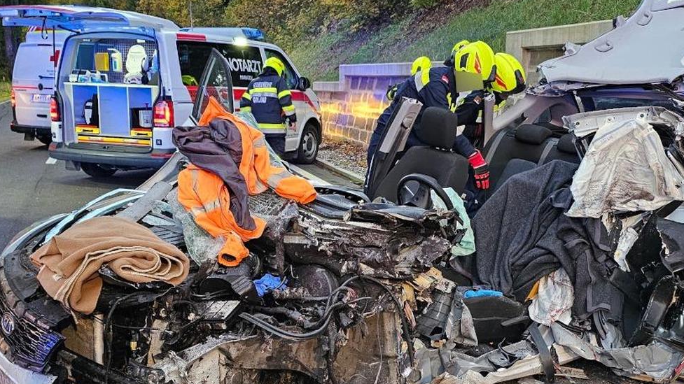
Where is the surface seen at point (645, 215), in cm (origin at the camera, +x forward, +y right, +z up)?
(318, 166, -13)

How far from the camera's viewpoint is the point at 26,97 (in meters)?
10.5

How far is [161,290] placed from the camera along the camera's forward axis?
2516 millimetres

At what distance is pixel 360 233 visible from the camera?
9.43 ft

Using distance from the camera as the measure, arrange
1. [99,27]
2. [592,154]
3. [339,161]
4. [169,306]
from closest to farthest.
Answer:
[169,306] → [592,154] → [99,27] → [339,161]

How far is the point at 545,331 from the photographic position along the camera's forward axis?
132 inches

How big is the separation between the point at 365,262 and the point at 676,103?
220 cm

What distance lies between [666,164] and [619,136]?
0.90ft

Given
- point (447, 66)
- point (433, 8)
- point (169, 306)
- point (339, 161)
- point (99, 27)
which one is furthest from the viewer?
point (433, 8)

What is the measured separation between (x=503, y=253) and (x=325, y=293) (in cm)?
129

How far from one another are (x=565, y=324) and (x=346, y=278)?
1350 mm

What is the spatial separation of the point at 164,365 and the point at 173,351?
3.3 inches

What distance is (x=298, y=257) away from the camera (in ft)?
9.56

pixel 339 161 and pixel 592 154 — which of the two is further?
pixel 339 161

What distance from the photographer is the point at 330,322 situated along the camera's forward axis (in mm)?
2697

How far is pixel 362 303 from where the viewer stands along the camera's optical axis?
2.80 meters

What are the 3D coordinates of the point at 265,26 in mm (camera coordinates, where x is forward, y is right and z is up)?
(23526, -3026, 6599)

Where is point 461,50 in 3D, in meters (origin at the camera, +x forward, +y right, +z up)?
(5.14, 1.05, 1.24)

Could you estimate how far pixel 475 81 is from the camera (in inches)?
201

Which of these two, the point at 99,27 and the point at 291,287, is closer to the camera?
the point at 291,287

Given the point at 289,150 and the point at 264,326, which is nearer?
the point at 264,326

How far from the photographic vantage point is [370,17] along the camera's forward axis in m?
15.6

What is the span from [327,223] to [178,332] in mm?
850
